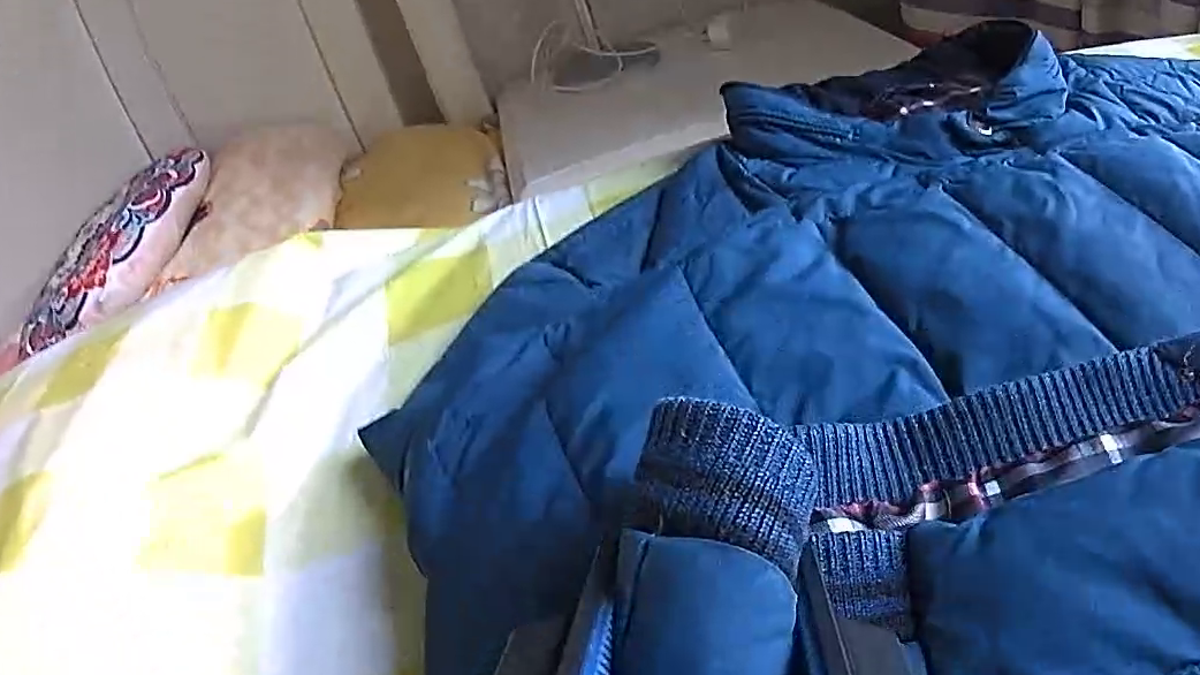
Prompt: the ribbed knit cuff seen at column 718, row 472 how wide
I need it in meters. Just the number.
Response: 0.030

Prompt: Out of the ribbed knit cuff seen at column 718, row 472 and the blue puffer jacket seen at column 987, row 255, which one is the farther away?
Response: blue puffer jacket

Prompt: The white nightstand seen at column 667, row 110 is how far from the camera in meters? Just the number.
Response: 0.764

